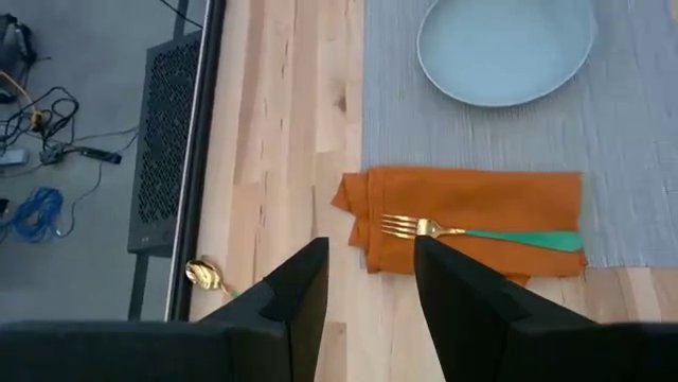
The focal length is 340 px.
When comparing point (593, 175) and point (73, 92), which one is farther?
point (73, 92)

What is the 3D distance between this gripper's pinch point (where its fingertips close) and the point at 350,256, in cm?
32.3

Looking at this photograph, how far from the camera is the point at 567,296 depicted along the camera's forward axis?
347mm

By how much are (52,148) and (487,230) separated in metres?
2.377

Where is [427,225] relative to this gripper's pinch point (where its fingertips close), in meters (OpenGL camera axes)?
(0.089, -0.017, -0.287)

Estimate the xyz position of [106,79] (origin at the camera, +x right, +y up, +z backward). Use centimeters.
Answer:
(-135.1, 66.1, -194.9)

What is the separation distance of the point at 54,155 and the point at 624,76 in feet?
7.948

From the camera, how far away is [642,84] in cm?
37.7

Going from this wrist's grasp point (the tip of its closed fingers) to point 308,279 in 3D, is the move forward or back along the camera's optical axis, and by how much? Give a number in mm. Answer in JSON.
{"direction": "back", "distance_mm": 36}

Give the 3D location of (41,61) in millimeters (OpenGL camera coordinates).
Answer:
(-1936, 860, -2191)

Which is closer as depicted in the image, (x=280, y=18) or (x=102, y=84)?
(x=280, y=18)

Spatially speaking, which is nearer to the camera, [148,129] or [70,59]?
[148,129]

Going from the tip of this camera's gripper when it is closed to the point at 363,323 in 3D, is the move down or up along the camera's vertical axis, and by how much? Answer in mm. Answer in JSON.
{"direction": "down", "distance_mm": 132}

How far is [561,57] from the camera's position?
401 millimetres

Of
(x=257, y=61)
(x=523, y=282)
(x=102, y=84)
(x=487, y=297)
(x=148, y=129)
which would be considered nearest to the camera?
(x=487, y=297)

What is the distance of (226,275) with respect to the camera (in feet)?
1.555

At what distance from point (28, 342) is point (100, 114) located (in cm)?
230.7

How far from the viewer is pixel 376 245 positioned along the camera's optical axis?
0.404m

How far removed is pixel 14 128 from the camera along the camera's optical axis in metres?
2.061

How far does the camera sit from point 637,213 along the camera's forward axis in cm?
34.8

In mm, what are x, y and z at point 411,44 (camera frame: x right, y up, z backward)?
(98, 211, -481)

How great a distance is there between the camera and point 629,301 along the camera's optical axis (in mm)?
331

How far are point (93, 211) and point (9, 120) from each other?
105.5 cm

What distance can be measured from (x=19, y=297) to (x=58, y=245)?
31.9 centimetres

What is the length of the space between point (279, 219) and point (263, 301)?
0.414 m

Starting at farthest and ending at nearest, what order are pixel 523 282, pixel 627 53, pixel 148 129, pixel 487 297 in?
pixel 148 129, pixel 627 53, pixel 523 282, pixel 487 297

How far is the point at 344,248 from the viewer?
431 mm
